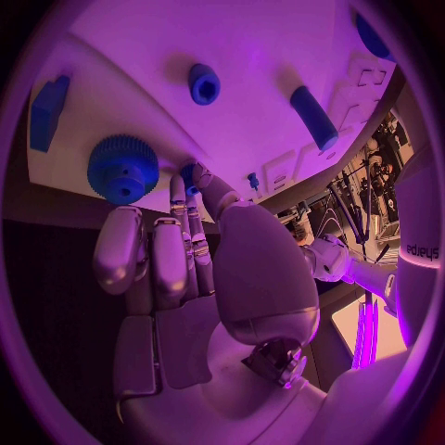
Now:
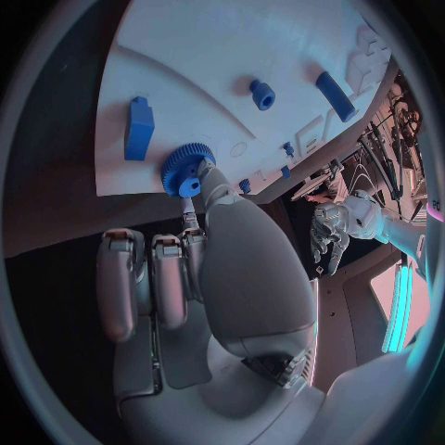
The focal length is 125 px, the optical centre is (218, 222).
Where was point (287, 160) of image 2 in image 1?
[252, 194]
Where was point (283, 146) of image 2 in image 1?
[247, 177]
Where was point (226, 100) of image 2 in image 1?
[155, 87]
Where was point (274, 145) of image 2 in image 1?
[237, 172]
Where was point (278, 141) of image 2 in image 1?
[241, 168]
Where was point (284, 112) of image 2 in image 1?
[246, 129]
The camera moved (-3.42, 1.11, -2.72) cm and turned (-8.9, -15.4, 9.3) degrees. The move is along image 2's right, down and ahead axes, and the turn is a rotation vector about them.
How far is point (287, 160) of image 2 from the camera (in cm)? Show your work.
Same point in image 1: (252, 194)
Lens distortion: too large to triangulate
Depth ~ 24.5 cm
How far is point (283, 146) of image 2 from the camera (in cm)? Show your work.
Same point in image 1: (247, 177)
Lens distortion: too large to triangulate
Depth ~ 18.0 cm
